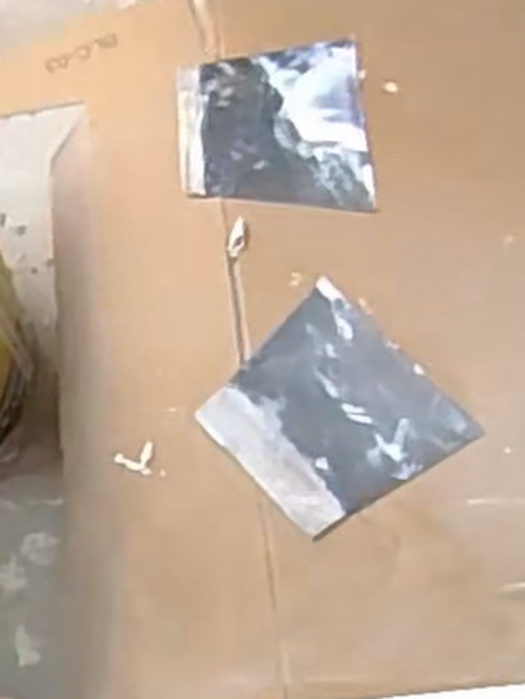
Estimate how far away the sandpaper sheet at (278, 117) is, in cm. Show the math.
Opposite edges: (178, 127), (367, 128)
Real size ~ 10.2 cm
Size in pixels = sqrt((367 - 178)**2 + (128 - 127)**2) = 189 px
Focal length ~ 1160 px
Distance = focal length * real size / size in pixels = 1160 * 10.2 / 189 = 62.6 cm
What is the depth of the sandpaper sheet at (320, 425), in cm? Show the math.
Opposite edges: (311, 288), (470, 446)
Real size ~ 10.9 cm
Size in pixels = sqrt((470 - 311)**2 + (446 - 288)**2) = 224 px
Distance = focal length * real size / size in pixels = 1160 * 10.9 / 224 = 56.4 cm
